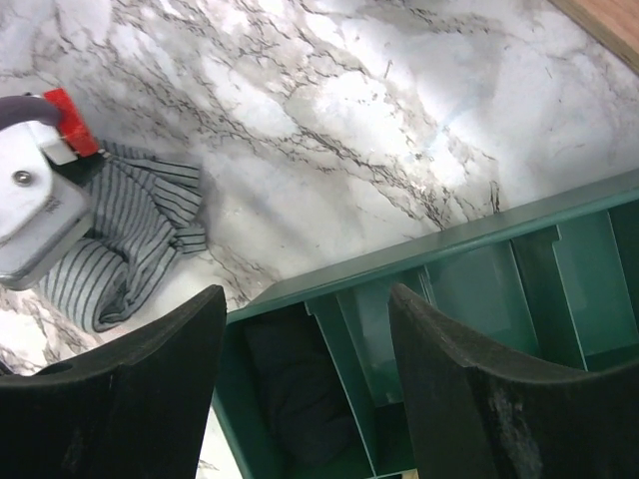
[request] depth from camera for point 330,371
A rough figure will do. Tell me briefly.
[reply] Roughly 219 millimeters.
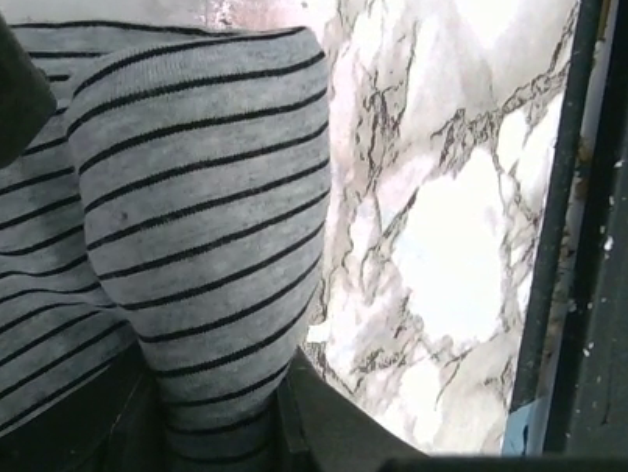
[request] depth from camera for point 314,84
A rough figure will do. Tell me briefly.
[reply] Roughly 103 millimeters.
